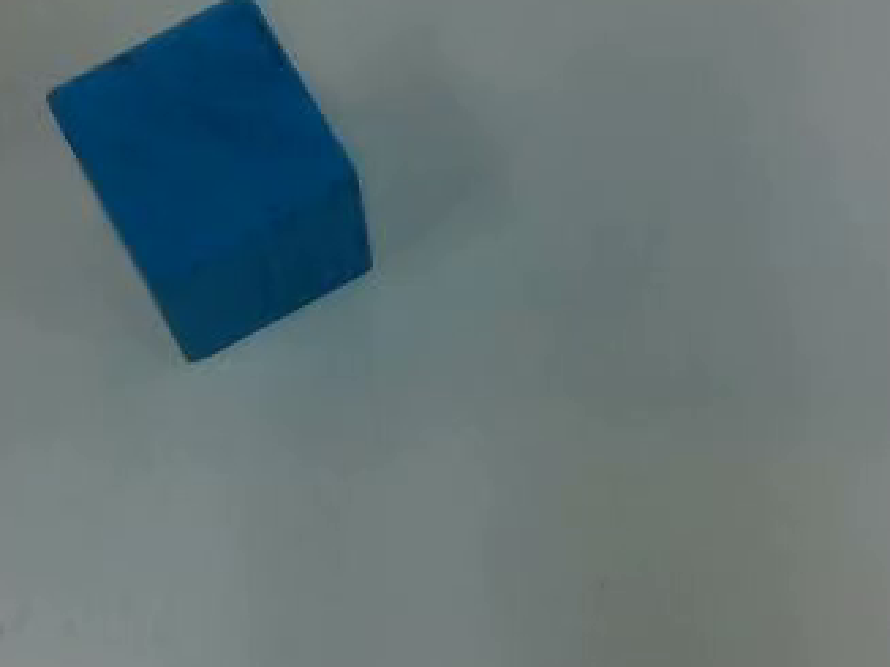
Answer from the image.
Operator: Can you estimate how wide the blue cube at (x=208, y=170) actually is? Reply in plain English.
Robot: That'd be about 5.0 centimeters.
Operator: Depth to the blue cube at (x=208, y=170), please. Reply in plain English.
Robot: That's 34.8 centimeters.
